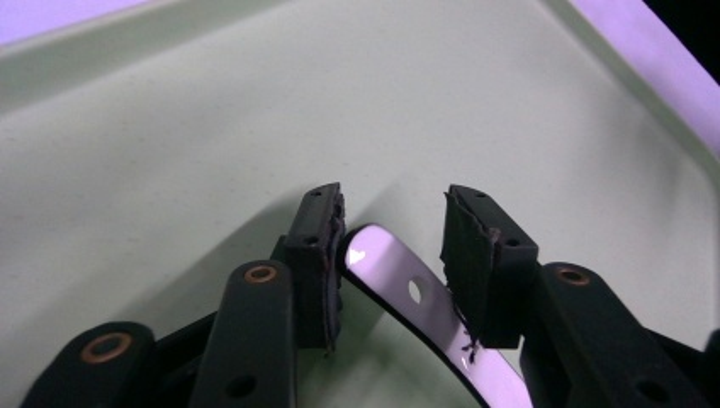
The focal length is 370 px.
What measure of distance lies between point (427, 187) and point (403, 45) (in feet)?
0.234

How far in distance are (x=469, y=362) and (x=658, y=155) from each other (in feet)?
0.794

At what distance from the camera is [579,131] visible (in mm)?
207

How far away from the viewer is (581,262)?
0.523ft

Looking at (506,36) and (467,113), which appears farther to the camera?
(506,36)

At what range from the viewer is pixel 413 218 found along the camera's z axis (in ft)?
0.419

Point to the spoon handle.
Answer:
(399,288)

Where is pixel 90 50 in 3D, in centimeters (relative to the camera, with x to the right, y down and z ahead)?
(-6.8, -3.9, 9.3)

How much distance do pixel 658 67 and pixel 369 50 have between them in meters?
0.309

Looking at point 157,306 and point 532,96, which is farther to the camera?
point 532,96

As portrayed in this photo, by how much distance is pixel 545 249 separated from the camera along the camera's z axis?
0.152 meters

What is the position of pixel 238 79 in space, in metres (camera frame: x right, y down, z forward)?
(-0.039, -0.040, 0.118)

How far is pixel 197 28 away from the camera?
114 mm

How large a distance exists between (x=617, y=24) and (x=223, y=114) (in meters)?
0.357

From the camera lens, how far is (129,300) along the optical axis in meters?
0.082

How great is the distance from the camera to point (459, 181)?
0.480 feet

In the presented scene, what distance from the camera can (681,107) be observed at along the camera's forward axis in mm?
303

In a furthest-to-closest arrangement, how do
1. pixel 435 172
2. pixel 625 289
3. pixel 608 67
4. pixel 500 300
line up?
1. pixel 608 67
2. pixel 625 289
3. pixel 435 172
4. pixel 500 300
